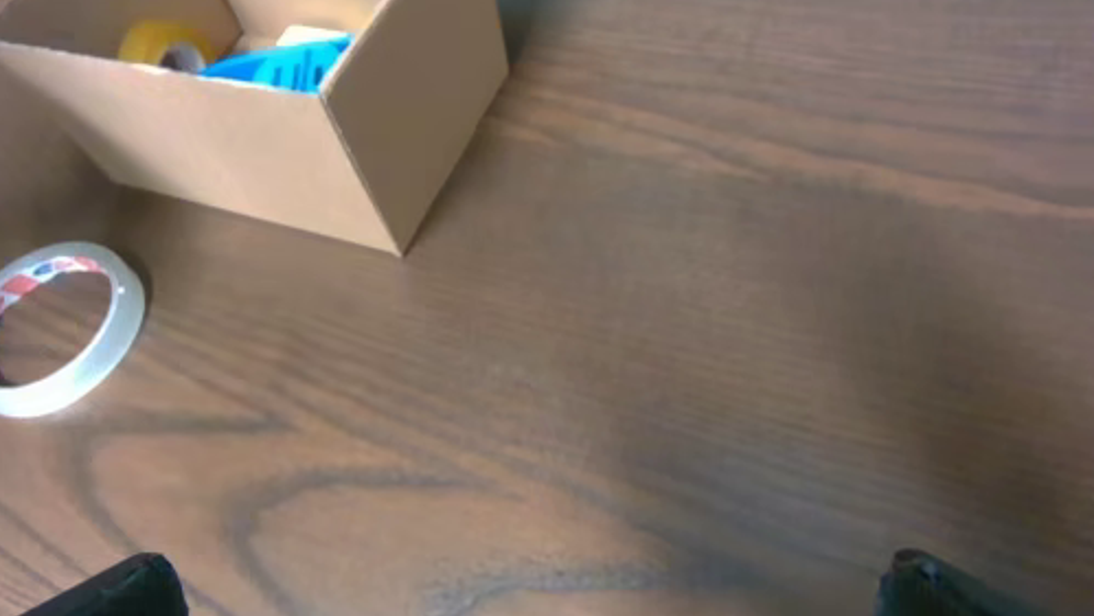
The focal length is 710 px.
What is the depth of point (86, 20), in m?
0.35
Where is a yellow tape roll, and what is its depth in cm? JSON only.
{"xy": [167, 44], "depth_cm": 38.2}
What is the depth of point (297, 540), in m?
0.28
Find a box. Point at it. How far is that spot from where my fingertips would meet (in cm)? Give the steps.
Where the fingertips would meet: at (522, 611), depth ≈ 9.5 cm
Box: at (327, 163), depth ≈ 29.3 cm
Ahead = object depth - fingertip depth = 29.3 - 9.5 = 19.8 cm
Right of the fingertips ≈ -8.1 cm
Down from the fingertips ≈ -11.2 cm
Straight-line distance = √(ahead² + right² + down²) = √(19.8² + (-8.1)² + (-11.2)²) = 24.1 cm
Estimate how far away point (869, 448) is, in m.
0.26
